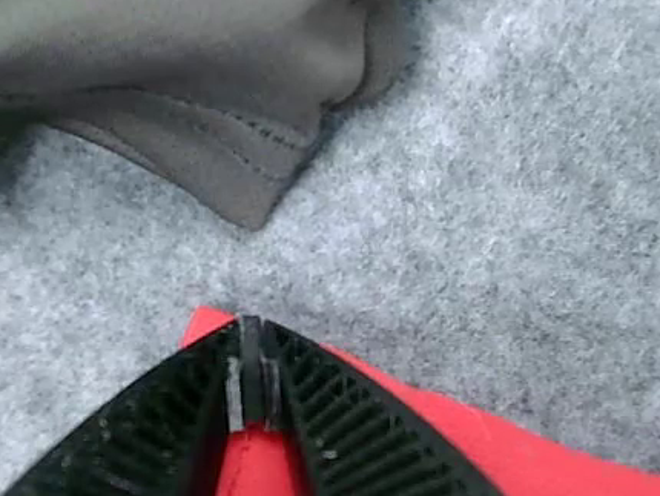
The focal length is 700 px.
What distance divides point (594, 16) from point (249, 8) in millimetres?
82

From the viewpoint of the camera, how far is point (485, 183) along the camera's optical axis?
0.142 metres

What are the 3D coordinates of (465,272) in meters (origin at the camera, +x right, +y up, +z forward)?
(0.027, -0.005, 0.143)

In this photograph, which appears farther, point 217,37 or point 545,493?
point 545,493

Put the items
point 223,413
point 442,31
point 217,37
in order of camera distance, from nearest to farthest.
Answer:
point 217,37, point 223,413, point 442,31

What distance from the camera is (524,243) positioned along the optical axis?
14.5 cm

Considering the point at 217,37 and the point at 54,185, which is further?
the point at 54,185

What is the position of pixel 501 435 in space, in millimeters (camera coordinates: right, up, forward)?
(32, -35, 136)

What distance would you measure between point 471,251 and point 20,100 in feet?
0.290

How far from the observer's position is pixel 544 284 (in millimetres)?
146

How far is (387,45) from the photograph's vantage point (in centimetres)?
12.2

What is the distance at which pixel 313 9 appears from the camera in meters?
0.097

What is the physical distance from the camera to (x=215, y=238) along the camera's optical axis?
0.441 ft

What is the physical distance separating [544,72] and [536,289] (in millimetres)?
44

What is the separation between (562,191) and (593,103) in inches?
0.73

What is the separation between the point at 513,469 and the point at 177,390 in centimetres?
6.7

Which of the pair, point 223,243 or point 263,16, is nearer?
point 263,16

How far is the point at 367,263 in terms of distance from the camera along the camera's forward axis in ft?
0.459

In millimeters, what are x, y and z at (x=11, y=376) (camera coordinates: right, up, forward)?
(-60, -24, 130)

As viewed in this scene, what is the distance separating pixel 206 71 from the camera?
100 mm

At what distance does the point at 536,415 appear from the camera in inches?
5.86

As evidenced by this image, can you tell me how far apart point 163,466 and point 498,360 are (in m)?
0.079

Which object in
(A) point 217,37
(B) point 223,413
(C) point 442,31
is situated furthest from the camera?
(C) point 442,31
